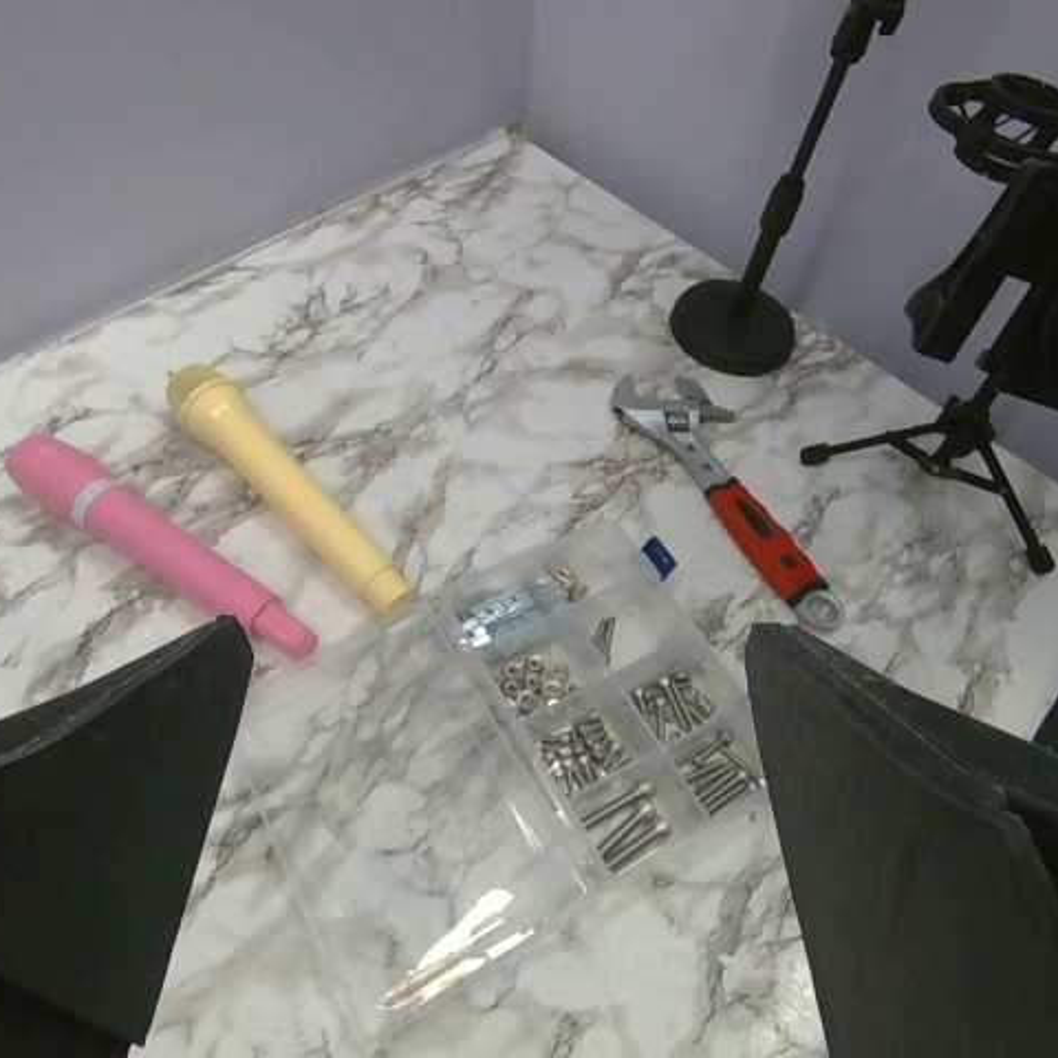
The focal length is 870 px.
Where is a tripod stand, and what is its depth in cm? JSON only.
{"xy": [966, 428], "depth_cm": 64.1}
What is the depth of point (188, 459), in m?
0.606
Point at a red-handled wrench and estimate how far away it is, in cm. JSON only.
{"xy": [668, 419], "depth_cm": 67.0}
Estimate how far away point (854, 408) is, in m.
0.724
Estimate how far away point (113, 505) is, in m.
0.534
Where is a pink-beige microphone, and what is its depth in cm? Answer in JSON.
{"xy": [56, 474], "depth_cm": 53.5}
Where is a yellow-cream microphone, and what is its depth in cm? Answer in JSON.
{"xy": [208, 402], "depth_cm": 57.9}
